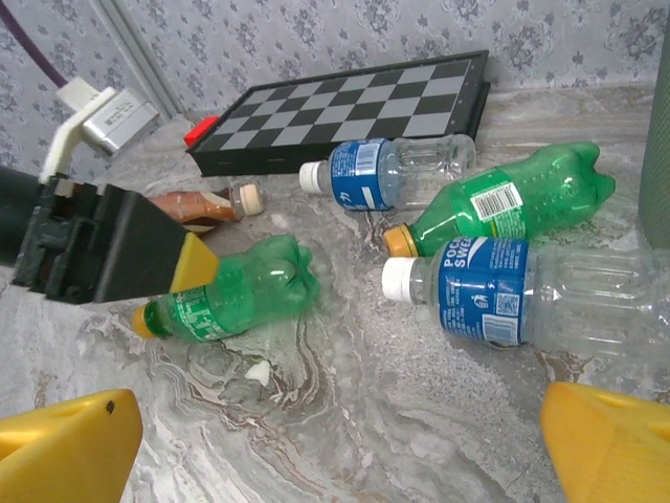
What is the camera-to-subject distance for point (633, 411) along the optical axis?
74 mm

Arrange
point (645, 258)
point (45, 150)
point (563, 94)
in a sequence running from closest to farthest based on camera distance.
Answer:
point (645, 258)
point (563, 94)
point (45, 150)

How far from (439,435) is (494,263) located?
0.337 feet

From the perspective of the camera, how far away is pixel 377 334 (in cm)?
29.4

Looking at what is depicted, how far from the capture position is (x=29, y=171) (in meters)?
0.650

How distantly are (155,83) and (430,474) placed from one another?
83.1 centimetres

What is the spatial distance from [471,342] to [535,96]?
327 mm

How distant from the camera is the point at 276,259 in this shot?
305 millimetres

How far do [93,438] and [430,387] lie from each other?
21.1 cm

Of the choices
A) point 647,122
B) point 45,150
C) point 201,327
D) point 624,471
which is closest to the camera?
point 624,471

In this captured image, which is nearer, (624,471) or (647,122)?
(624,471)

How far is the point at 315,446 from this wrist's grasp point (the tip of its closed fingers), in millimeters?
177

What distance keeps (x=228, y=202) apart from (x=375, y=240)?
0.165 metres

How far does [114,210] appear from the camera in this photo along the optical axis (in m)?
0.205

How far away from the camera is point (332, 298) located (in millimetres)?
332

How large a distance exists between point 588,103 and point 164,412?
0.486 meters

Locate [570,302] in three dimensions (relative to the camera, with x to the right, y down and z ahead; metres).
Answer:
(0.120, 0.026, 0.208)

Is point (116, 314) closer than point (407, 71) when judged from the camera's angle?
Yes

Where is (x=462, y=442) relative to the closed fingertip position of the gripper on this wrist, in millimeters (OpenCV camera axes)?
(69, 71, 132)

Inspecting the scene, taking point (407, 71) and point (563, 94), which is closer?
point (563, 94)

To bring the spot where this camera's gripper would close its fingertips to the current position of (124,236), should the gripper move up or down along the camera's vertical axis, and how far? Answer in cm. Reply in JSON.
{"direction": "up", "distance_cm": 4.3}

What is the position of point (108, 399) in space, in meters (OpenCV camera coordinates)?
(-0.047, 0.031, 0.084)

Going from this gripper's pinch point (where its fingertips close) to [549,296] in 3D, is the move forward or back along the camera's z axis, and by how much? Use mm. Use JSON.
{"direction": "forward", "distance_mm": 119}

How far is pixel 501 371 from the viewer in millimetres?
247

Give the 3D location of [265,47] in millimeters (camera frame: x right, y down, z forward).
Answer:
(-112, -321, 639)

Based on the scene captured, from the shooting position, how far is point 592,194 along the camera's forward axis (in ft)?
0.898

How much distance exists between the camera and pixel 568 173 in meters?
0.273
